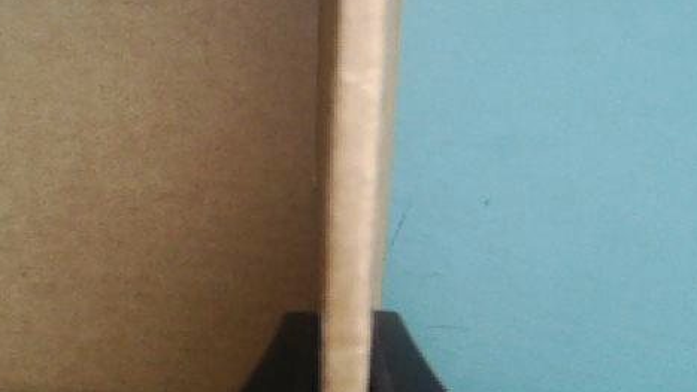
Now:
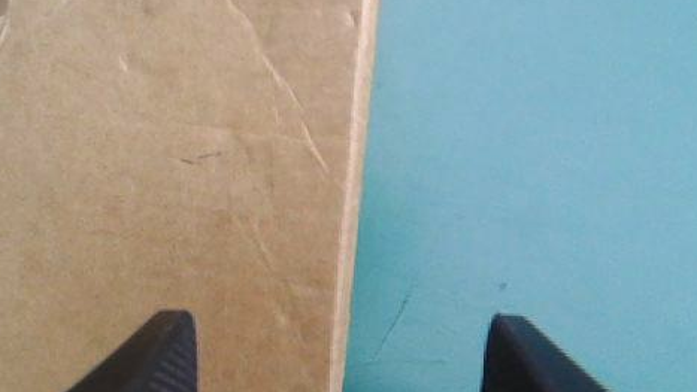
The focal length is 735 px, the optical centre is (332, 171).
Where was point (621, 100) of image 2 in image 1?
[587, 30]
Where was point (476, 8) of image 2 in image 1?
out of view
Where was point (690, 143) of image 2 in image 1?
[651, 65]
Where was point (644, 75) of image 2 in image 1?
[604, 7]
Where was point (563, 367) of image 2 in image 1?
on the gripper
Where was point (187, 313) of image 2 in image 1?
on the gripper
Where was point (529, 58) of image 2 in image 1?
out of view
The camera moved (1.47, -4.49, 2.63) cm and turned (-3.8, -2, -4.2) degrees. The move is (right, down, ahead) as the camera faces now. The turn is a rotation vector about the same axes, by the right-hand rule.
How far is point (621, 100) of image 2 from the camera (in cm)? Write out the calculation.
In image 1: (587, 30)
Lens distortion: small
Corrected for the turn = (587, 30) rotated by (3.8, 2, 4.2) degrees = (632, -3)
Parallax in y = -3 − 100 = -103 px
Pixels from centre = -3 − 171 = -174 px
Depth = (focal length × move down − pixels from centre × move ahead) ÷ parallax = (735 × (-4.49) − (-174) × 2.63) ÷ (-103) = (-3300.15 − (-457.62)) ÷ (-103) = -2842.53 ÷ (-103) = 27.6 cm
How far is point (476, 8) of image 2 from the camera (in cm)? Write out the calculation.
In image 1: out of view, so can't triangulate
Depth ≈ 27.3 cm
